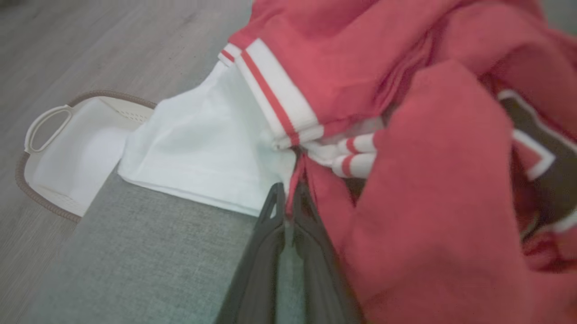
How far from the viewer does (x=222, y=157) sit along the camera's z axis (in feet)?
0.440

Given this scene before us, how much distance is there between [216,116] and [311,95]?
0.222ft

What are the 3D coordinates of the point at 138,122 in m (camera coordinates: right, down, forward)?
(-0.330, -0.111, 0.475)

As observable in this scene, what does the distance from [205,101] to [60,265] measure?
13.2 cm

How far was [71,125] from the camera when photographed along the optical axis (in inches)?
18.19

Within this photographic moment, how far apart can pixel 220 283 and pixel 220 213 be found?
0.118 feet

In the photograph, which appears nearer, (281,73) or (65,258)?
(281,73)

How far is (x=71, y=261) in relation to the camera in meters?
0.124

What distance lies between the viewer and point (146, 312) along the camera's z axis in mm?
106

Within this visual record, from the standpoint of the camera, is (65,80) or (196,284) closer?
(196,284)

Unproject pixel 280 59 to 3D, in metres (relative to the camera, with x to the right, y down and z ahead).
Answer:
(-0.004, -0.055, 0.107)

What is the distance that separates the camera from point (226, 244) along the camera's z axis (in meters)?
0.116

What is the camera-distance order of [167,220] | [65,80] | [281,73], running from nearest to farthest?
1. [281,73]
2. [167,220]
3. [65,80]

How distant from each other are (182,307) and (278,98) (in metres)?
0.110

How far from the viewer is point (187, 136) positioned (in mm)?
139

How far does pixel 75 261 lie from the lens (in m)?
0.123

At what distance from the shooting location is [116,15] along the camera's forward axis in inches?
30.65

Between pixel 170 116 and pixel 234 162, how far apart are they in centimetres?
6.1

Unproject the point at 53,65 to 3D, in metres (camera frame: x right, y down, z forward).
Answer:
(-0.769, -0.353, 0.674)

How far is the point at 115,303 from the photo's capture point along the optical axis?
109mm

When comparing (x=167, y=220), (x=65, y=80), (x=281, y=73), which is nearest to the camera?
(x=281, y=73)

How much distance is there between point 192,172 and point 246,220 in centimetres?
4.7

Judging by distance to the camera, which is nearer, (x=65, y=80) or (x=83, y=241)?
(x=83, y=241)
